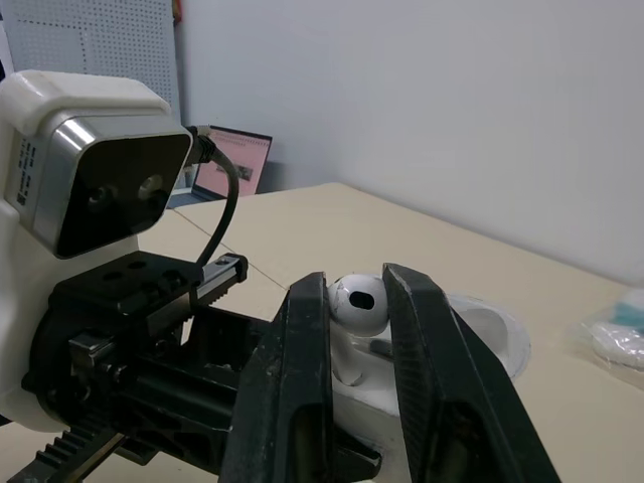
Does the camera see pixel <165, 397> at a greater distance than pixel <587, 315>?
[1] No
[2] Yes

1

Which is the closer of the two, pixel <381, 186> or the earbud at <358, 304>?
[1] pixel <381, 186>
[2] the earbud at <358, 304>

2

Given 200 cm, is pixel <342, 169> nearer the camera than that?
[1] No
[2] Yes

2

